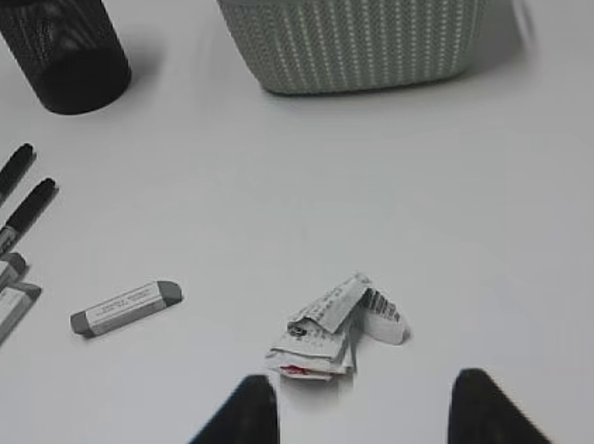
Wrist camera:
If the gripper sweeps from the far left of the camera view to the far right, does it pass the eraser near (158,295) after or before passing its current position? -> before
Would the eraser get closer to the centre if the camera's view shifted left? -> yes
